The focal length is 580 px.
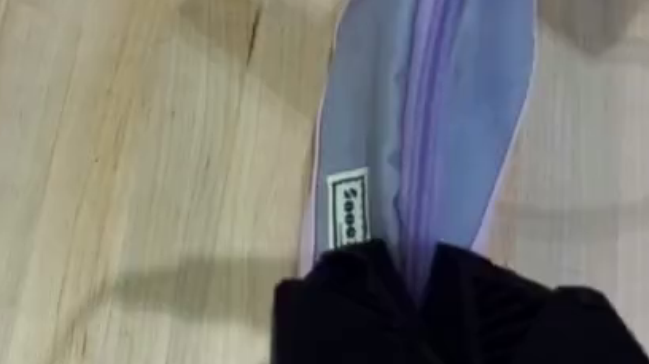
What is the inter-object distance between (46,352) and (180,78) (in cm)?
15.0

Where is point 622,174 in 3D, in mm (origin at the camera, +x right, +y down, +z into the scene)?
(138, -3, 288)

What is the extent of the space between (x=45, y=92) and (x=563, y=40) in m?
0.264

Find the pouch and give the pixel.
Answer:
[433, 96]

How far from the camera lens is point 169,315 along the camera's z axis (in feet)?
0.873

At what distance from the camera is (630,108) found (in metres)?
0.296

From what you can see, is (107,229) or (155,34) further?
(155,34)

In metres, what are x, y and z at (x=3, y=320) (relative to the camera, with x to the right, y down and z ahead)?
(-0.155, 0.067, 0.263)

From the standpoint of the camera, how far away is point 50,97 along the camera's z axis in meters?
0.292

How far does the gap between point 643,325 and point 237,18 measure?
24.1cm

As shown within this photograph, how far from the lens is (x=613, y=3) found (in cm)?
30.9

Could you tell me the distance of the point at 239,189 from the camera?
28.2 centimetres

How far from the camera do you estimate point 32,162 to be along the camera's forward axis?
0.929 ft

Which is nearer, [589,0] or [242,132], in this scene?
[242,132]

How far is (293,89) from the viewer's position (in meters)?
0.295

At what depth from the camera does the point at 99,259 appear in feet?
0.892

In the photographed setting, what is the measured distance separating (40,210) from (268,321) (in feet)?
0.417

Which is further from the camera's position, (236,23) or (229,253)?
(236,23)
